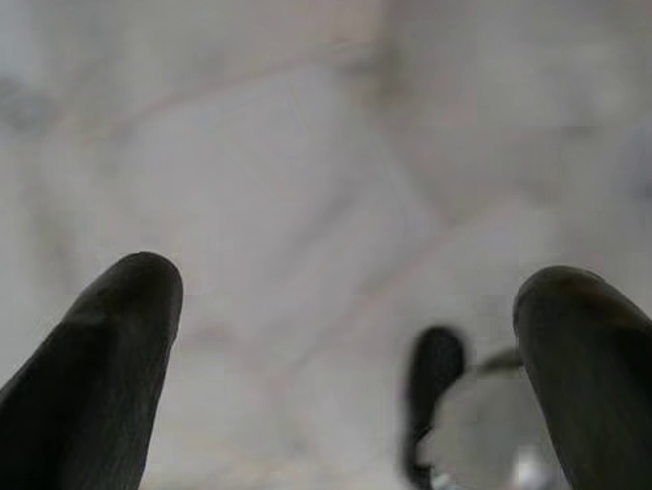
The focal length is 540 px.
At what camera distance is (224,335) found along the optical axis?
59.4 centimetres

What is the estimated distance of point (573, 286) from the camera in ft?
0.298

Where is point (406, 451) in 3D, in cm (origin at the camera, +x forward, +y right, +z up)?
(58.2, 8.8, -23.0)

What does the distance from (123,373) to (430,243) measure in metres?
0.559

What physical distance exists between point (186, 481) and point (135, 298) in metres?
0.576

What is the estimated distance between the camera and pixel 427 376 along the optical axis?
0.586m

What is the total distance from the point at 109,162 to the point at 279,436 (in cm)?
37.6

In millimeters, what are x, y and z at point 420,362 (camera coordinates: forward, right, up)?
(589, 104, -132)

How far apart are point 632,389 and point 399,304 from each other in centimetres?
53.3

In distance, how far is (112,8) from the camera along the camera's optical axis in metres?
0.746

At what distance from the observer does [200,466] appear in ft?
1.901

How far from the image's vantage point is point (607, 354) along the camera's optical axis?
7.3 cm

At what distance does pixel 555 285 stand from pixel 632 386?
0.029 metres

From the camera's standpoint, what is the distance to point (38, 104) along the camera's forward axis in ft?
2.220

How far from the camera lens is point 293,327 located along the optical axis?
0.595 metres

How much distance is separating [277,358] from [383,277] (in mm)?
151

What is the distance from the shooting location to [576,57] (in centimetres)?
82.7

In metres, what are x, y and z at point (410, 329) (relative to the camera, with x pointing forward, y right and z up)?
(0.594, 0.093, -0.096)
